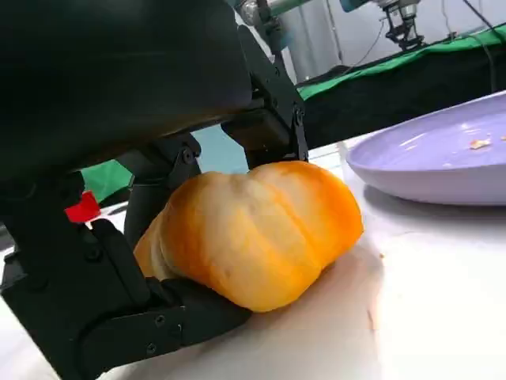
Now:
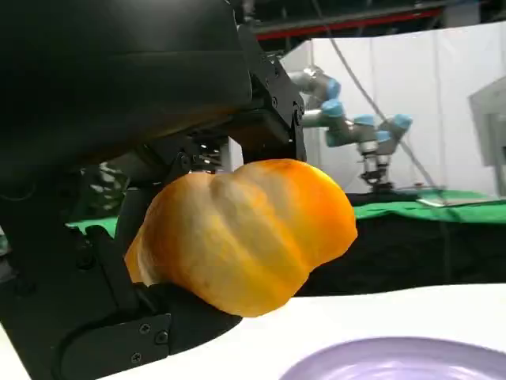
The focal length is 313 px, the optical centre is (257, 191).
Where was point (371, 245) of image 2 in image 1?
[409, 92]
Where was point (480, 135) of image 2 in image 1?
out of view
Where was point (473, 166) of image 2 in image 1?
out of view
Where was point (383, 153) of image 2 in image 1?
[407, 4]
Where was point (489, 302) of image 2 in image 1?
out of view
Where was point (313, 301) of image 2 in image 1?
[362, 136]
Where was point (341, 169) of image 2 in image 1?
[363, 40]
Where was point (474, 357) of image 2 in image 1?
out of view
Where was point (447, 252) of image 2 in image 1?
[493, 79]
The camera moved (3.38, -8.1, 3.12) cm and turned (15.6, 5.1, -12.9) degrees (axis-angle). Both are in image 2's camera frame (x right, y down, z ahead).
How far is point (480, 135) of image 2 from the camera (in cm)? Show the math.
Match in image 1: out of view, so can't triangulate
Depth ≈ 144.0 cm
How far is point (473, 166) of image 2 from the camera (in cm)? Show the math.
Match in image 1: out of view, so can't triangulate
Depth ≈ 186.6 cm
